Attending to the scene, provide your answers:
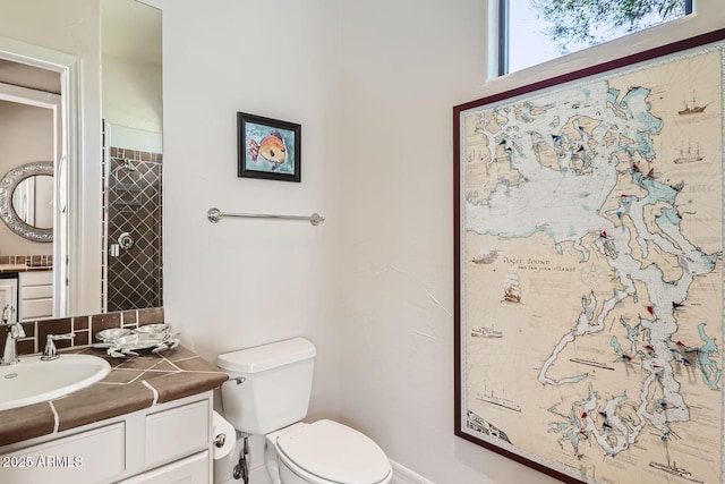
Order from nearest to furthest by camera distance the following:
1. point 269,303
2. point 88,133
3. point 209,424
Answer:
point 209,424, point 88,133, point 269,303

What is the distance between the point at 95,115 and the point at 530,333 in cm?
173

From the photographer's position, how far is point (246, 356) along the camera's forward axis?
1615 millimetres

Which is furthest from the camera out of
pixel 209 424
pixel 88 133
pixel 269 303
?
pixel 269 303

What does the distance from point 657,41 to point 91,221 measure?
190 cm

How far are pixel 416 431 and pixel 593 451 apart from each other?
734 mm

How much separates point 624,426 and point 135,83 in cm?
203

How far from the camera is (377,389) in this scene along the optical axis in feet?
6.28

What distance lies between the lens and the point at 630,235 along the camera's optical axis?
3.73 ft

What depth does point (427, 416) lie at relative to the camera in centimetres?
169

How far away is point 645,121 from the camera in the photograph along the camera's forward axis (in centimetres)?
111

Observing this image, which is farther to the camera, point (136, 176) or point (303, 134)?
point (303, 134)

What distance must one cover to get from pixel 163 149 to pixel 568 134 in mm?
1471

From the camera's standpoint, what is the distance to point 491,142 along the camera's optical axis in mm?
1453

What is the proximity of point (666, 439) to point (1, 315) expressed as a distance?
6.71 ft

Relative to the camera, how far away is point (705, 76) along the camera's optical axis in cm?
102

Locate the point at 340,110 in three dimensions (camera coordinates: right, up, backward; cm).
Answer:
(-12, 71, -209)

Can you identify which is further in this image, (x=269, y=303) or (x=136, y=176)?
(x=269, y=303)

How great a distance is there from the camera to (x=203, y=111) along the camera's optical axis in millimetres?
1632

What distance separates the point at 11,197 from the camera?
4.09ft

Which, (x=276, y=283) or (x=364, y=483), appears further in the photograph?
(x=276, y=283)

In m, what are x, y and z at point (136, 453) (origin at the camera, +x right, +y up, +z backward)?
(-0.57, -0.53, -0.98)

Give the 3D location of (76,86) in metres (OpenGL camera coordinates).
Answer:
(-1.01, 0.55, -1.37)
